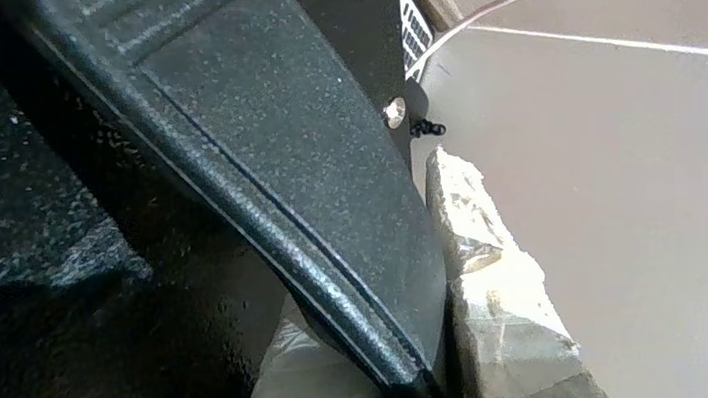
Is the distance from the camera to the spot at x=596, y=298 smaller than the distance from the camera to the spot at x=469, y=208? No
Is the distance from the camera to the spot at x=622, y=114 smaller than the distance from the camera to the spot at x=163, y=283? No
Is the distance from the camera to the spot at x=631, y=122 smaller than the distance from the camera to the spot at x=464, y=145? Yes
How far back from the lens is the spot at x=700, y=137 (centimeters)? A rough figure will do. About 61 centimeters
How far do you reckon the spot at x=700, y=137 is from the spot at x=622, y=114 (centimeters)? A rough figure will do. About 9 centimeters
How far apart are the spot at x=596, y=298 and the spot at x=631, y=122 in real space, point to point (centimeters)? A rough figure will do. About 22 centimeters
